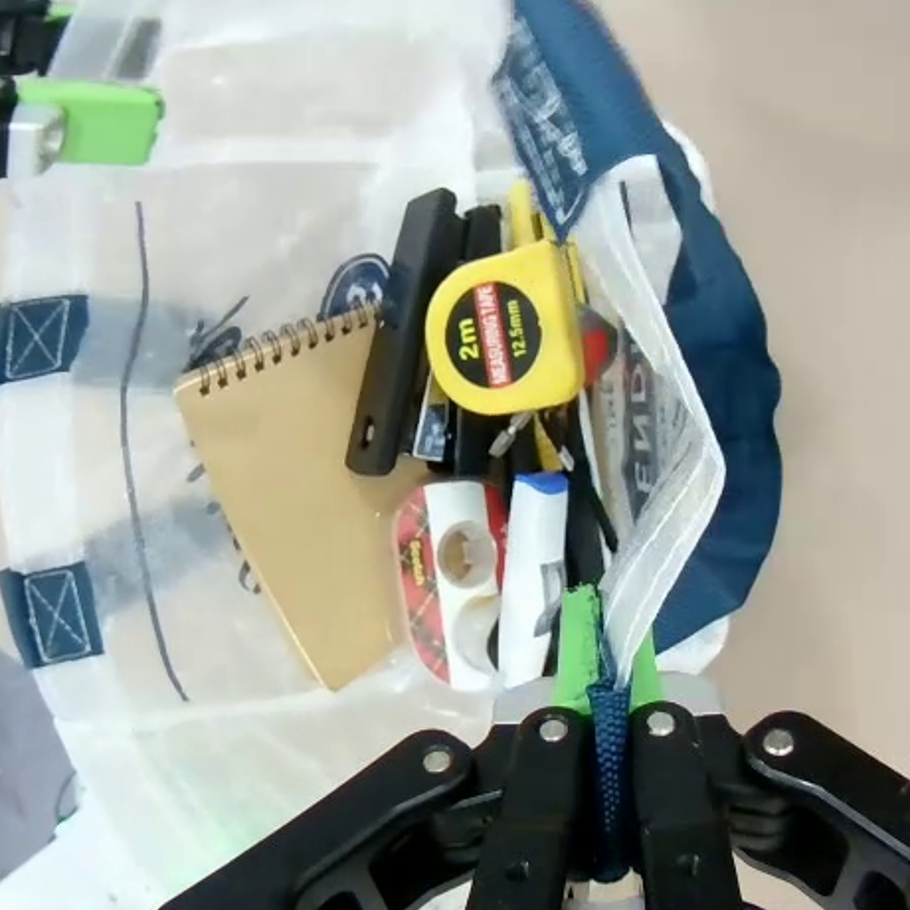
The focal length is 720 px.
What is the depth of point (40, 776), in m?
1.602
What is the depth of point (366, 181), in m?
0.332
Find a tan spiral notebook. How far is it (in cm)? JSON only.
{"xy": [270, 410], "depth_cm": 28.0}
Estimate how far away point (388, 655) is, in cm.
31.4
